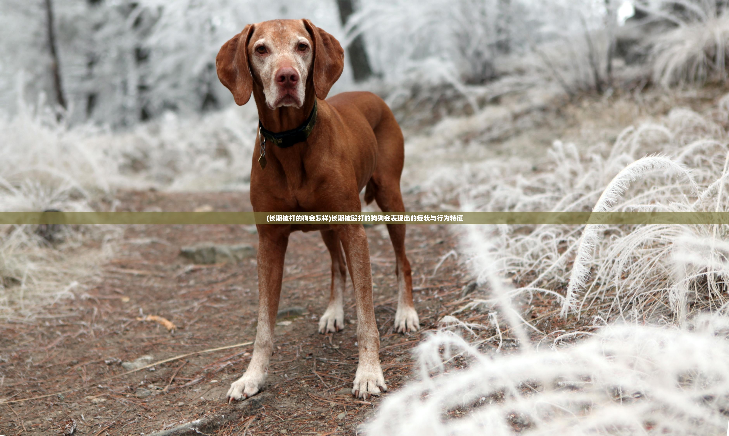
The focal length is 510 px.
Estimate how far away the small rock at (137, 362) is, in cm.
292.0
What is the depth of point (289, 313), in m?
3.449
